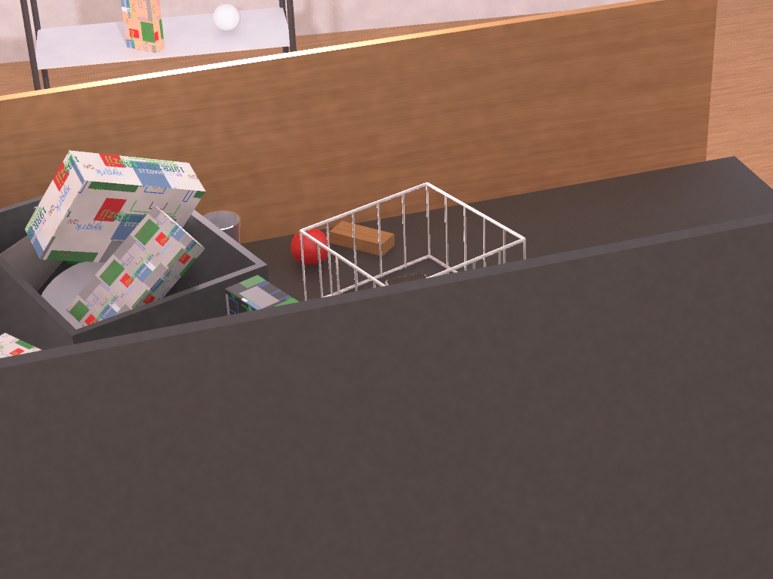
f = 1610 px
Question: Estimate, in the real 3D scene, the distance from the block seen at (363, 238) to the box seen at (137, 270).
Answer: 0.60 metres.

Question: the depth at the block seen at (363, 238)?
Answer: 2.72 metres.

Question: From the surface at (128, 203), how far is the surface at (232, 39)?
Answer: 1.97 metres.

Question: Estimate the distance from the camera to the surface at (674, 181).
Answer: 2.90 metres.

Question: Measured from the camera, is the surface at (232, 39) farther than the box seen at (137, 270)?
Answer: Yes.

